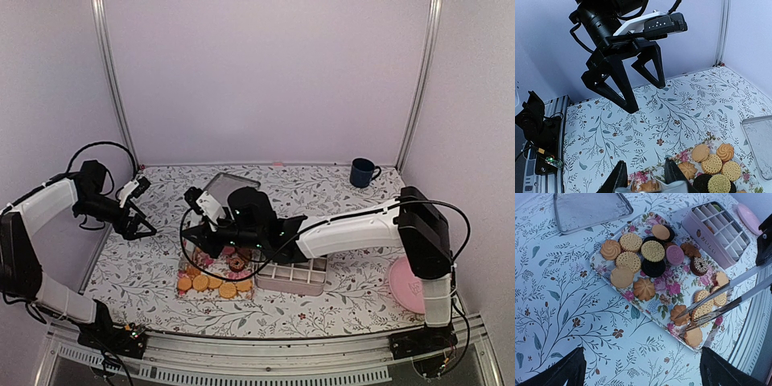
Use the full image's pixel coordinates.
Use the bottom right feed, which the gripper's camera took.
Question: depth from camera for the flower-shaped cookie at pixel 680,313
(1) 12 centimetres
(2) 24 centimetres
Answer: 2

Question: What's the range from the camera to the floral tray at pixel 676,290?
(1) 53 centimetres
(2) 27 centimetres
Answer: 2

Question: How much distance separates the camera from the cookies at pixel 647,257?
(1) 14 centimetres
(2) 25 centimetres
Answer: 2

Question: The surface at 652,273 and the surface at 697,350: distance?
(1) 8 centimetres
(2) 18 centimetres
(3) 38 centimetres
(4) 81 centimetres
Answer: 2

Question: Is the surface at 617,210 more distant from the camera than 10 centimetres?
(1) No
(2) Yes
Answer: 2

Question: How far away from the viewer does the surface at 642,329 sit?
(1) 24 centimetres
(2) 14 centimetres
Answer: 1

Question: Distance from the floral tray at pixel 676,290 to the cookies at pixel 647,257?
(1) 9 centimetres
(2) 4 centimetres
(3) 19 centimetres
(4) 2 centimetres
Answer: 1

Question: The surface at 697,350 is how far from the camera?
(1) 24 centimetres
(2) 17 centimetres
(3) 35 centimetres
Answer: 1

